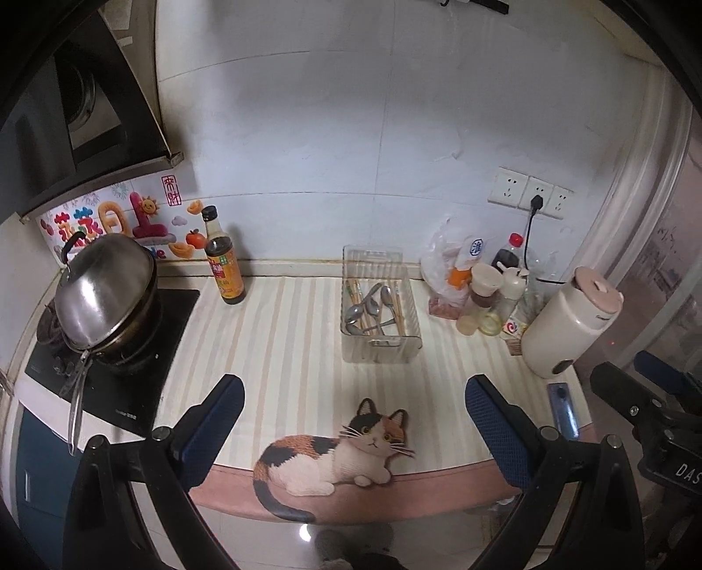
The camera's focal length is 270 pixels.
Operator: How far off is the surface at column 375, row 429 from the surface at column 388, row 185? A rough figure will do.
Robot: 474 mm.
Operator: Would you say the surface at column 196, row 503 sits under 700 mm away from the camera?
Robot: Yes.
Operator: Does the surface at column 388, row 185 or the surface at column 375, row 429 sit farther from the camera?
Robot: The surface at column 388, row 185.
